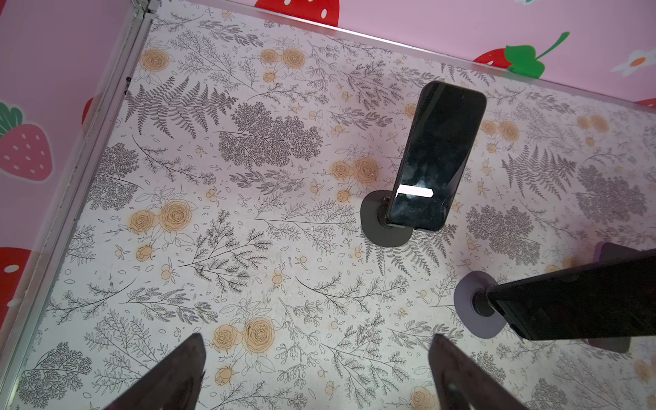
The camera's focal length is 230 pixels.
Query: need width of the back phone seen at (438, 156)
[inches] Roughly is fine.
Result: about 3 in
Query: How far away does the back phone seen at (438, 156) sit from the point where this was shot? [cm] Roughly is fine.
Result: about 25 cm
